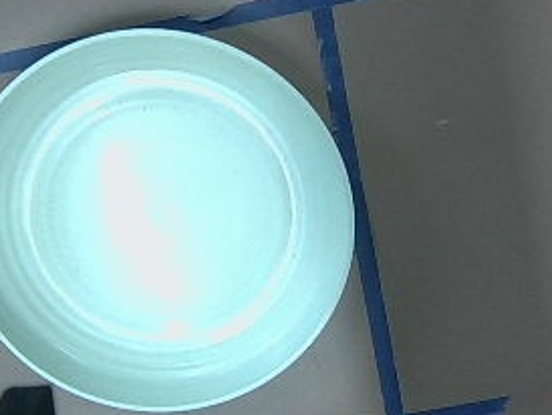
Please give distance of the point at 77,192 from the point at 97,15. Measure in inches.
3.5in
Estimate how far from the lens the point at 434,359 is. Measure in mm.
513mm
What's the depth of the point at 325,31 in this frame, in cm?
46.0cm
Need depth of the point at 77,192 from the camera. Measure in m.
0.477m
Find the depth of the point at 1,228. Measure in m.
0.476m
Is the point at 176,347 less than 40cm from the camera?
No
